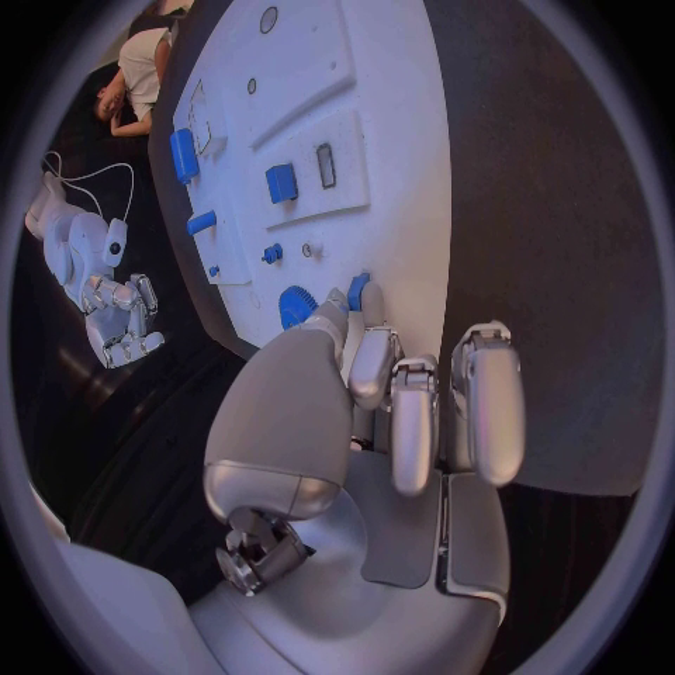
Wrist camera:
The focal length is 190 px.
What's the z-distance of the surface at column 498, row 315 from the camera? Roughly is fine.
Answer:
Roughly 0.11 meters
How far into the scene is the surface at column 273, row 155, counting from the camera? Roughly is fine.
Answer:
Roughly 0.13 meters
In three-dimensional space, how far apart are the surface at column 498, row 315 and the surface at column 273, row 155? Roughly is fine.
Answer:
Roughly 0.20 meters
